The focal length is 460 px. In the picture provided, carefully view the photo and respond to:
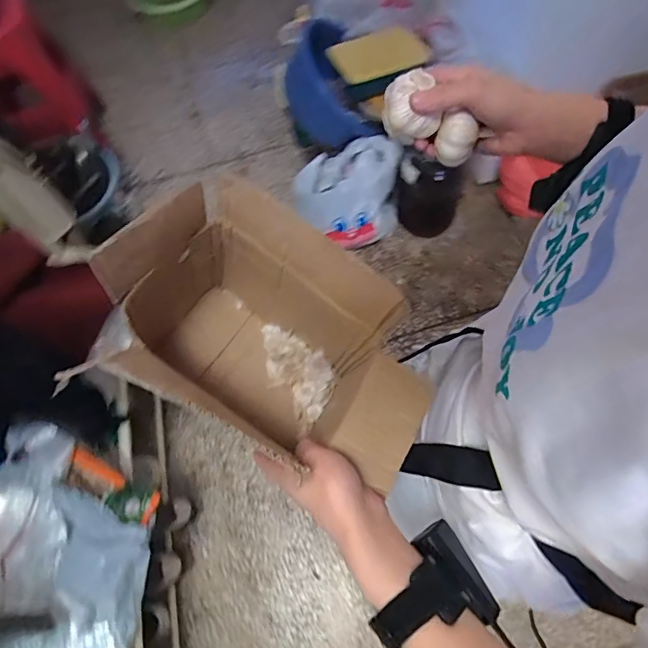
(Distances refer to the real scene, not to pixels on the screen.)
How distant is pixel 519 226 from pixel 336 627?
1.43 m

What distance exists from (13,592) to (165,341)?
1.986 ft

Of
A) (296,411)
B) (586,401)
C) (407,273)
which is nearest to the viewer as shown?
(586,401)

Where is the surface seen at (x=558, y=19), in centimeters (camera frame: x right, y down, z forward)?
(61.8, -80.2, 121.6)

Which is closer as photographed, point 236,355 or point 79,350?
point 236,355

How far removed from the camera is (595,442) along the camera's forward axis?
0.18 meters

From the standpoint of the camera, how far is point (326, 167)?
150.9 cm

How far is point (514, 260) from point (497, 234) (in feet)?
0.39

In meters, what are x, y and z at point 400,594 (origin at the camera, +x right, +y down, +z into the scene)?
(0.047, 0.168, 0.286)

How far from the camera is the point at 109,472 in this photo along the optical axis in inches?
36.65

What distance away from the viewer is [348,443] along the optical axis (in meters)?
0.39

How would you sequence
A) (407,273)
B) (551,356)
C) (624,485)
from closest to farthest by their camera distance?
(624,485), (551,356), (407,273)

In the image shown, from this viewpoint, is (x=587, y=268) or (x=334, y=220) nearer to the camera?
(x=587, y=268)

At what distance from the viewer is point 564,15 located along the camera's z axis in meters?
1.21

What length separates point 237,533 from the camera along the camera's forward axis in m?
1.25

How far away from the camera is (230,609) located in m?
1.18

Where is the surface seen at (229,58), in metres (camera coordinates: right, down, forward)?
(-0.493, -1.380, 2.399)

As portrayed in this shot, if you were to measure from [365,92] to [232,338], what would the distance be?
47.75 inches

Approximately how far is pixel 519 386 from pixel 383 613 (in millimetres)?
165

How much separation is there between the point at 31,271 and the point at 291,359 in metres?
0.83

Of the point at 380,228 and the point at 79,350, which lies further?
the point at 380,228

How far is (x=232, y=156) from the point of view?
6.570 feet

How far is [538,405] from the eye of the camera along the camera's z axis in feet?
0.73
